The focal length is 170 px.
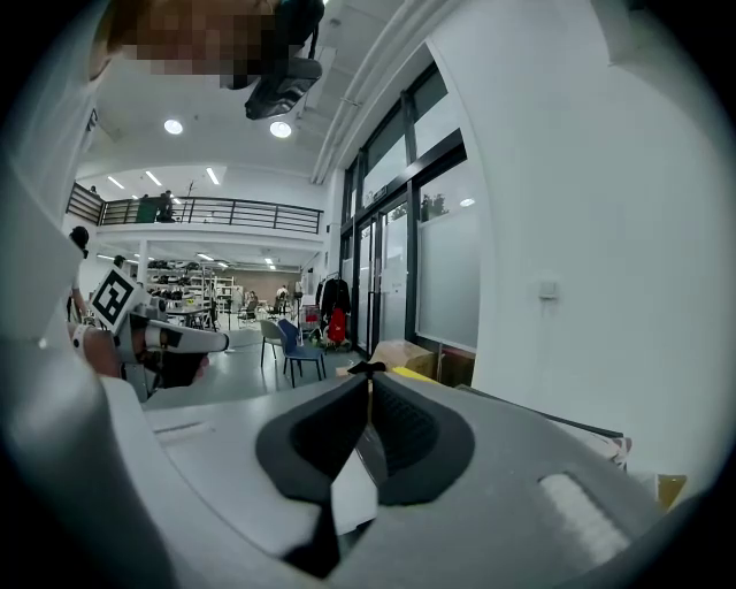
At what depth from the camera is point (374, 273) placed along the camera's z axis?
263.4cm

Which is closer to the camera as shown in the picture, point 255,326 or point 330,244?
point 330,244

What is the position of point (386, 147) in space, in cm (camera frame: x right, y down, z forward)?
(34.5, -255.4, 261.4)

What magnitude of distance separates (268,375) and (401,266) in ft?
7.604

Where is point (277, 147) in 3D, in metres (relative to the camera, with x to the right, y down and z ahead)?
(-2.556, -4.012, 3.777)

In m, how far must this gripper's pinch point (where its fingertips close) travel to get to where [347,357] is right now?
3.012

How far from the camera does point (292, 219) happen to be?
4.694 meters

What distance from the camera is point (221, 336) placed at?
18.0 centimetres

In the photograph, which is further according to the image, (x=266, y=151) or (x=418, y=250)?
(x=266, y=151)

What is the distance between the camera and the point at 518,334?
706 millimetres

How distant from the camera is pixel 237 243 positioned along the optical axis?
402.9 centimetres

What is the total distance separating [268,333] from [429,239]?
2323mm

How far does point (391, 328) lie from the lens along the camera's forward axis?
2295 mm

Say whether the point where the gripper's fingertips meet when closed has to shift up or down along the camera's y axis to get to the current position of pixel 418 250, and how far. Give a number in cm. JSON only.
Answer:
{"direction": "up", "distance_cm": 48.9}

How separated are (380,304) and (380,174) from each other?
2320mm

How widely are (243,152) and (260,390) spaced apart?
6028 mm

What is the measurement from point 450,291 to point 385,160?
101.52 inches

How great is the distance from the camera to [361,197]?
3439 millimetres

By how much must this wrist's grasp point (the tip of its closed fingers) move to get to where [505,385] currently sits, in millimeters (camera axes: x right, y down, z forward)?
(749, 470, 611)

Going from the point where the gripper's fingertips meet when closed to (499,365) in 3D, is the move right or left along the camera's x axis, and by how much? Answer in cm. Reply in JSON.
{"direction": "right", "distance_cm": 72.3}

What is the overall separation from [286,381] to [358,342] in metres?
1.519

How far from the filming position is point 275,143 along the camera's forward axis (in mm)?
3633

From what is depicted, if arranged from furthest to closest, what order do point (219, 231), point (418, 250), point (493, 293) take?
point (219, 231), point (418, 250), point (493, 293)

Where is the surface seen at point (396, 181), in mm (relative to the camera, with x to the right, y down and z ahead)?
(381, -1455, 2101)

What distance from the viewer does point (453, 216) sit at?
1454 mm

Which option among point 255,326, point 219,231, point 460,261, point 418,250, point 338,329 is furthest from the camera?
point 255,326

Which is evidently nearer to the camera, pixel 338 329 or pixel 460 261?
pixel 460 261
